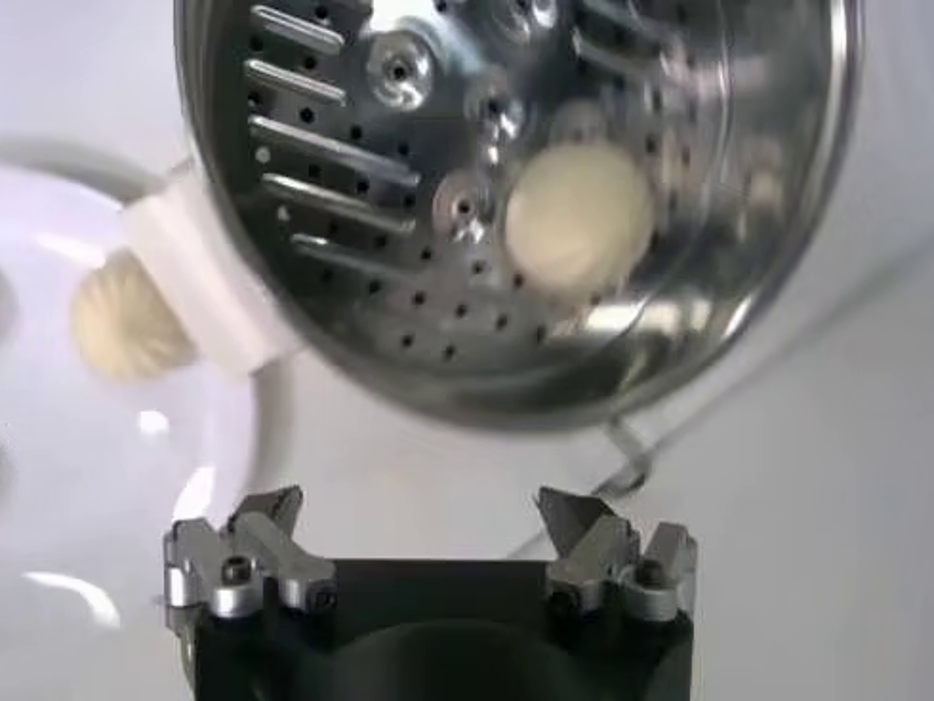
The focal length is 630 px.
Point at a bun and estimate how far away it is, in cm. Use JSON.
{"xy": [580, 216], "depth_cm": 29.4}
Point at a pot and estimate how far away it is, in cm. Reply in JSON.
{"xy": [349, 288], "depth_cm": 31.4}
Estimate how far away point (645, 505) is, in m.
0.564
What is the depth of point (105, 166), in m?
0.407
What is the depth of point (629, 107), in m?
0.333
